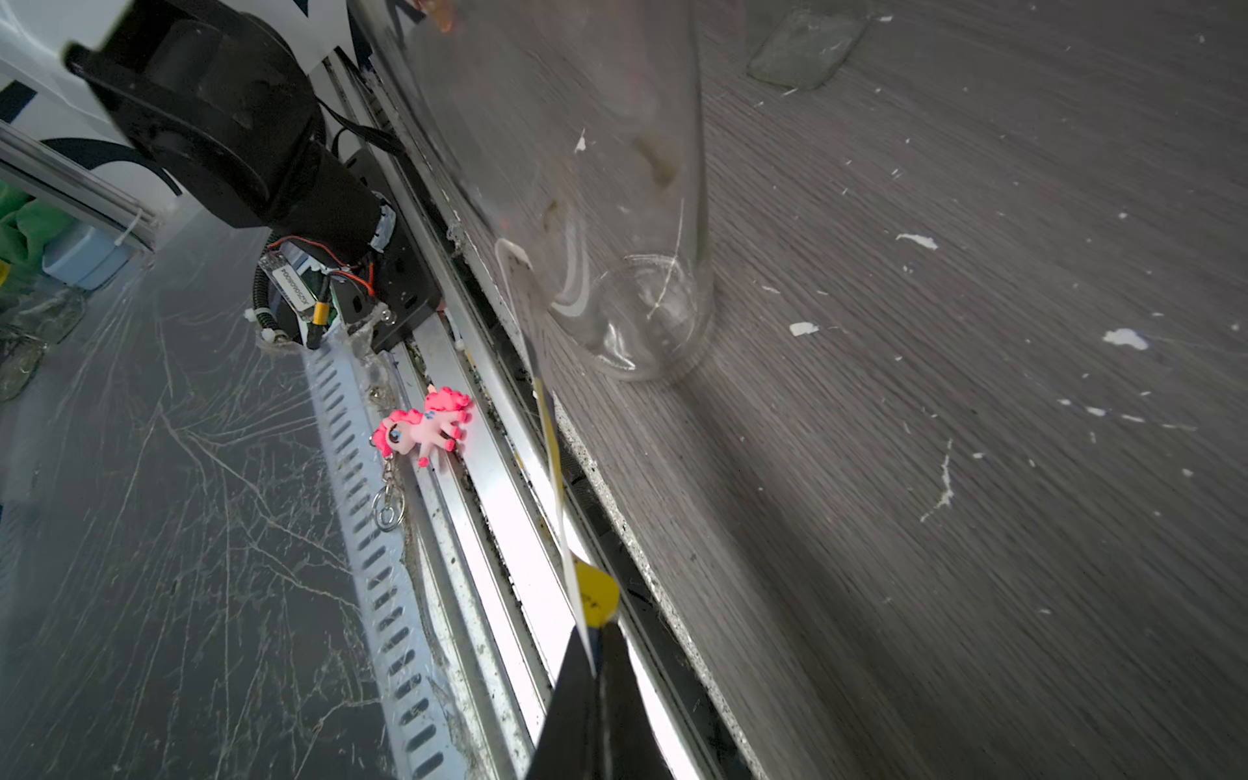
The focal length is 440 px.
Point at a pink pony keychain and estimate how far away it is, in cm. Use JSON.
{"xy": [431, 429], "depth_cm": 24.6}
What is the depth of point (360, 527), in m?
0.254
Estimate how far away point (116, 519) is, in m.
0.352
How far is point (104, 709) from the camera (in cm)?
28.7
